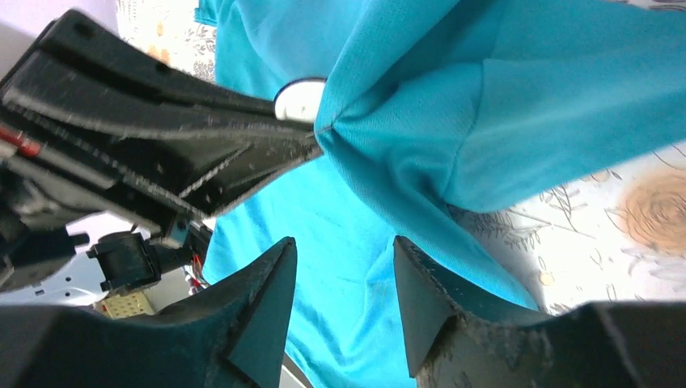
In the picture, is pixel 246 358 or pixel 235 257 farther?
pixel 235 257

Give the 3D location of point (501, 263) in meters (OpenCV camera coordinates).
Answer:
(0.110, 0.047, 0.246)

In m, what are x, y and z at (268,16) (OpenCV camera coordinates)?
(-0.074, -0.175, 0.334)

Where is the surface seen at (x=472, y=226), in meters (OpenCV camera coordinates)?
(0.091, 0.021, 0.254)

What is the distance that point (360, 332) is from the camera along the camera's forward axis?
1.177ft

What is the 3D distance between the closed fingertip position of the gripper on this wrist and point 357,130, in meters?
0.051

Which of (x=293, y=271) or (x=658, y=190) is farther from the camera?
(x=658, y=190)

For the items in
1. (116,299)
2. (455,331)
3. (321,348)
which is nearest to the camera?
(455,331)

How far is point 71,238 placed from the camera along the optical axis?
24.7cm

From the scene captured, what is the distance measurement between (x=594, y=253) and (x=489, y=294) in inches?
6.59

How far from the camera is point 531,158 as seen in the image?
0.196 meters

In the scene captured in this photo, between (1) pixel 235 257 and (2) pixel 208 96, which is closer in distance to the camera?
(2) pixel 208 96

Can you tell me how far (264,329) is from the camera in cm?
9.2

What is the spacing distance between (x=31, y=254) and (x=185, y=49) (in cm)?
32.3

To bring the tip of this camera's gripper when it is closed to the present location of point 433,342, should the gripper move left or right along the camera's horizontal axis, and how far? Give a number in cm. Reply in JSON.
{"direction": "right", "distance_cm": 2.1}

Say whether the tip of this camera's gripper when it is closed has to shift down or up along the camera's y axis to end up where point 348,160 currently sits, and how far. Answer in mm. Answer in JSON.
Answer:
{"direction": "up", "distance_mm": 37}

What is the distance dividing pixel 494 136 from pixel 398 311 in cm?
19.3

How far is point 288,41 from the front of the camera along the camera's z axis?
326mm

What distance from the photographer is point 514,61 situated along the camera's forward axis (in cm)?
18.9

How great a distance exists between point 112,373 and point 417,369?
0.083m

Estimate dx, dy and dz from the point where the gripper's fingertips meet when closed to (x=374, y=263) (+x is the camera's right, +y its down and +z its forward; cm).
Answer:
(2.6, 4.2, 17.4)

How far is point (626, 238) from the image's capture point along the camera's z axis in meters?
0.195

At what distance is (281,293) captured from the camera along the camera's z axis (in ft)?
0.374

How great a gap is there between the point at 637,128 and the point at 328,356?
360 millimetres

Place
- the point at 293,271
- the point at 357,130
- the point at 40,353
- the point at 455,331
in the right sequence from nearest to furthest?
the point at 40,353 < the point at 455,331 < the point at 293,271 < the point at 357,130

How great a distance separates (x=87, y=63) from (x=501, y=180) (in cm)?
21.6

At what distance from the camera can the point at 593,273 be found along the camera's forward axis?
0.691ft
